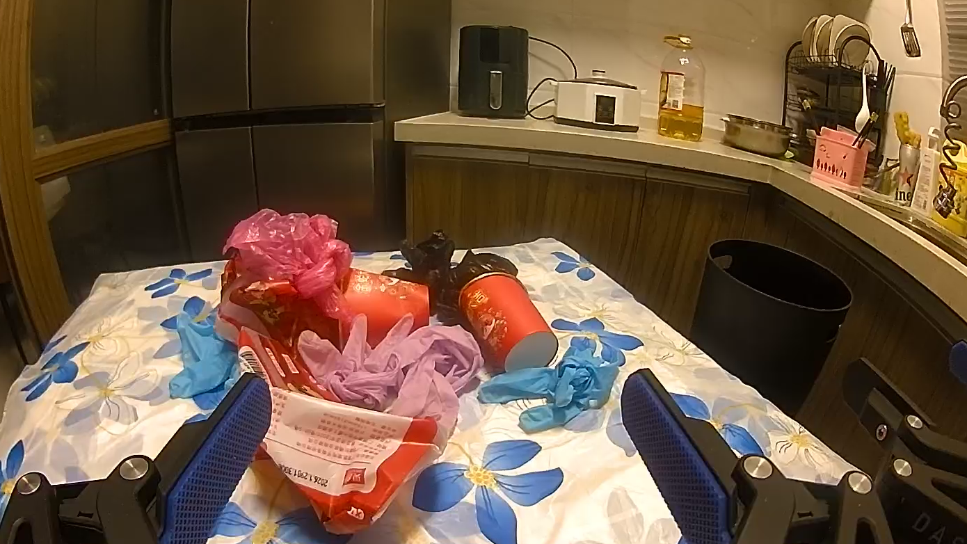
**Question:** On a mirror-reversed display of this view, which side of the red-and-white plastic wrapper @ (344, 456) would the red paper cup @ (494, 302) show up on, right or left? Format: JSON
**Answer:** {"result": "left"}

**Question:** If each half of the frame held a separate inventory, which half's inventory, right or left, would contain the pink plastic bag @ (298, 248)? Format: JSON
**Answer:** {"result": "left"}

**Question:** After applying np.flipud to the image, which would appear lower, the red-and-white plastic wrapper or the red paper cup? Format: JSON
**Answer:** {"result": "the red paper cup"}

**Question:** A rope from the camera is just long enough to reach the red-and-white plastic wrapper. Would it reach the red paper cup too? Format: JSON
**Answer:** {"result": "no"}

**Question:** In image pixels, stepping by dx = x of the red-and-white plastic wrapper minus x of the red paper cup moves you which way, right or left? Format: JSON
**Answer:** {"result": "left"}

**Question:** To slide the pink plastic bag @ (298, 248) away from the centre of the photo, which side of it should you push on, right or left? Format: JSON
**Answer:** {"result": "right"}

